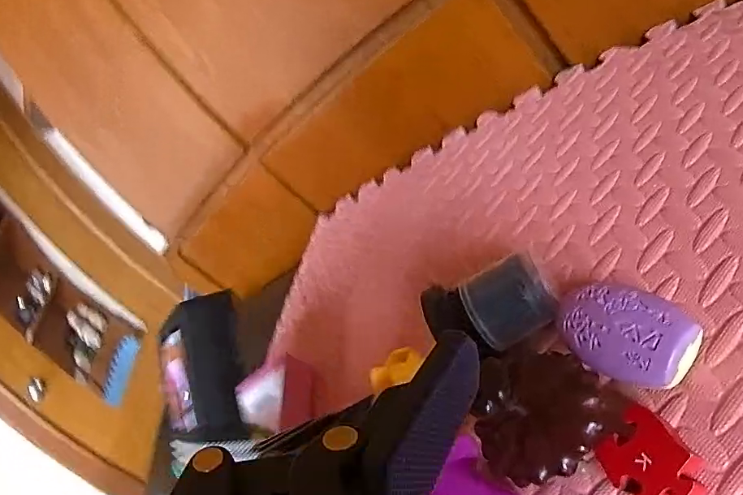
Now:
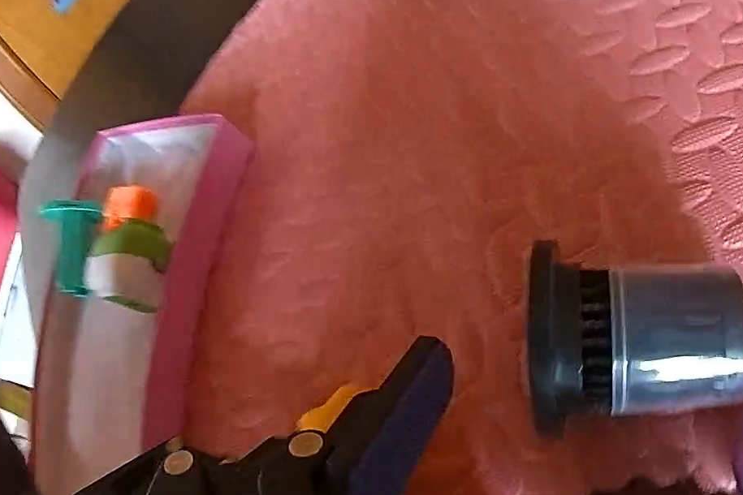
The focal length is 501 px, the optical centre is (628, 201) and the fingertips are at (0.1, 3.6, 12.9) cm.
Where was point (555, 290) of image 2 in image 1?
[433, 309]
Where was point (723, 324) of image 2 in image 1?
[512, 275]
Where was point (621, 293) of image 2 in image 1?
[465, 292]
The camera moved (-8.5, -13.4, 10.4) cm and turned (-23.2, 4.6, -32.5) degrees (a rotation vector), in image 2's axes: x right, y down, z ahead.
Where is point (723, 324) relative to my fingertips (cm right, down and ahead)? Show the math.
In image 1: (512, 275)
Lens distortion: small
Without the rotation = (512, 275) rotated by (23.2, -4.6, 32.5) degrees = (499, -14)
Disparity in y = -14 - 324 = -338 px
Pixels from centre = -14 - 201 = -215 px
Depth = (focal length * move down - pixels from centre * move ahead) / disparity = (501 * (-13.4) - (-215) * 10.4) / (-338) = (-6713.4 - (-2236)) / (-338) = -4477.4 / (-338) = 13.2 cm
Right of the camera = (x - centre x) * depth / focal length = (723 - 628) * 13.2 / 501 = 2.5 cm
Down from the camera = (y - centre y) * depth / focal length = (324 - 201) * 13.2 / 501 = 3.2 cm
From the fingertips = (right, down, depth) - fingertips = (2.5, 3.2, 13.2) - (0.1, 3.6, 12.9) = (2.4, -0.4, 0.3) cm
Is that point where the fingertips would close? maybe
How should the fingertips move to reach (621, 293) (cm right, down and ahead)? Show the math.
In image 1: (465, 292)
Lens distortion: small
Without the rotation = (465, 292) rotated by (23.2, -4.6, 32.5) degrees = (446, -27)
Disparity in y = -27 - 293 = -320 px
Pixels from centre = -27 - 201 = -228 px
Depth = (focal length * move down - pixels from centre * move ahead) / disparity = (501 * (-13.4) - (-228) * 10.4) / (-320) = (-6713.4 - (-2371.2)) / (-320) = -4342.2 / (-320) = 13.6 cm
Right of the camera = (x - centre x) * depth / focal length = (621 - 628) * 13.6 / 501 = -0.2 cm
Down from the camera = (y - centre y) * depth / focal length = (293 - 201) * 13.6 / 501 = 2.5 cm
From the fingertips = (right, down, depth) - fingertips = (-0.2, 2.5, 13.6) - (0.1, 3.6, 12.9) = (-0.3, -1.1, 0.7) cm
Is that point where the fingertips would close? maybe
